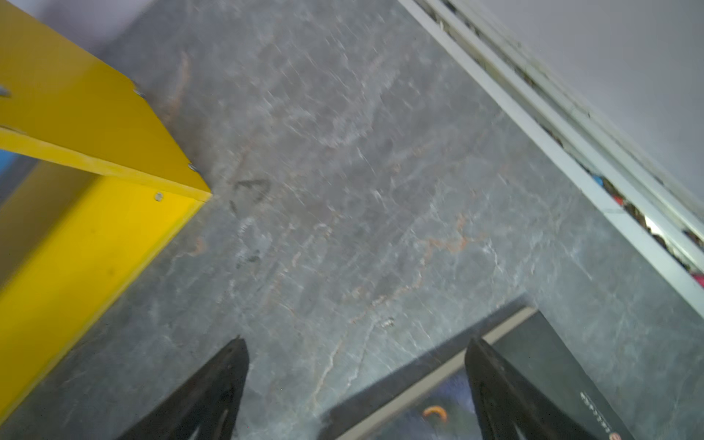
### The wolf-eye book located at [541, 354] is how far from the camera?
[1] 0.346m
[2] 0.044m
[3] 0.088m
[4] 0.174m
[4]

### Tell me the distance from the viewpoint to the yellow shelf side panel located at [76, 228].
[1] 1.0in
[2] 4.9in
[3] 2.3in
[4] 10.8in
[4]

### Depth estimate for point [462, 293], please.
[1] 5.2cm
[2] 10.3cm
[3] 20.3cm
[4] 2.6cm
[3]

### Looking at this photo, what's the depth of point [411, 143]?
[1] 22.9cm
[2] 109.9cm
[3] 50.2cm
[1]

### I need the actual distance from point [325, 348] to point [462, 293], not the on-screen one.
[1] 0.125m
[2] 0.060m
[1]

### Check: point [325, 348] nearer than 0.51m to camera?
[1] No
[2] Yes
[2]

